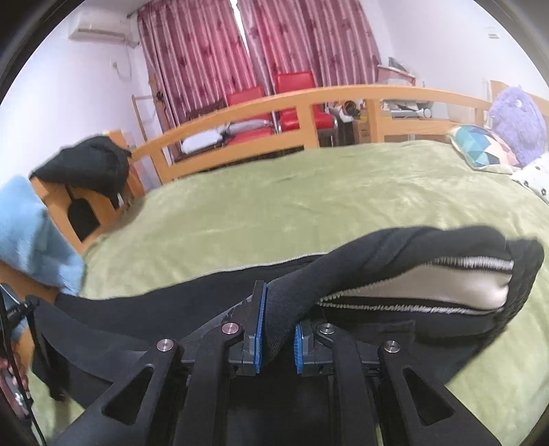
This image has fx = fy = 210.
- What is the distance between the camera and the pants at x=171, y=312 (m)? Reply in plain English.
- Looking through the camera, the pants at x=171, y=312 is about 0.286m away.
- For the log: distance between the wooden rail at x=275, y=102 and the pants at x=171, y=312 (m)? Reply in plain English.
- Going straight from the wooden rail at x=275, y=102 to the pants at x=171, y=312 covers 0.724m.
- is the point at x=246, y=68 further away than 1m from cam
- Yes
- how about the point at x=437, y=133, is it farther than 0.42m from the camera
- Yes
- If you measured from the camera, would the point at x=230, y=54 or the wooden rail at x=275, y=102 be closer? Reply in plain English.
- Comparing the point at x=230, y=54 with the wooden rail at x=275, y=102, the nearer to the camera is the wooden rail at x=275, y=102.
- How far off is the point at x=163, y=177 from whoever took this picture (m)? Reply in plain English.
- Looking through the camera, the point at x=163, y=177 is about 0.852m away.
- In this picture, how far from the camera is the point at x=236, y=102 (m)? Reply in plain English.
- The point at x=236, y=102 is at a depth of 1.677m.
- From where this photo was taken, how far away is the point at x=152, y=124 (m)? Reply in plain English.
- The point at x=152, y=124 lies at roughly 1.855m from the camera.
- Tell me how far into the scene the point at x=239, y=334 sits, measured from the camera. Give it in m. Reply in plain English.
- The estimated depth of the point at x=239, y=334 from the camera is 0.078m.
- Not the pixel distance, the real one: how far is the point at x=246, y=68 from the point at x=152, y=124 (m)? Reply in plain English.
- distance from the point at x=246, y=68 to the point at x=152, y=124 is roughly 1.212m
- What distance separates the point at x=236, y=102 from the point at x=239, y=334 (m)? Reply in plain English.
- The direct distance between the point at x=236, y=102 and the point at x=239, y=334 works out to 2.075m.
